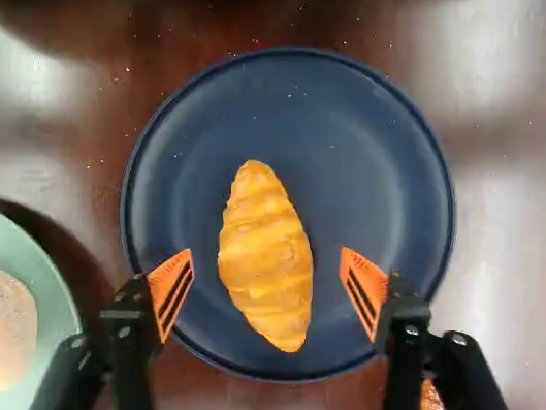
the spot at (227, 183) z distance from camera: 20.3 centimetres
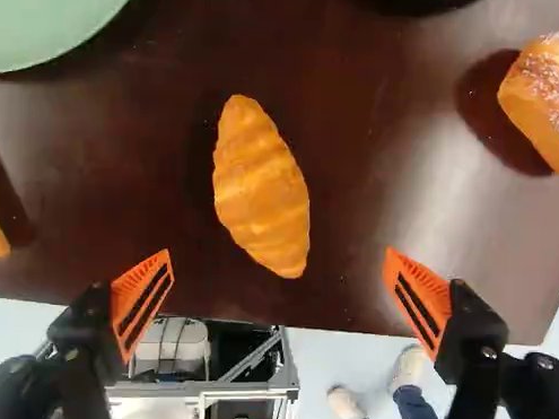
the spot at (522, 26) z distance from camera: 21.3 centimetres
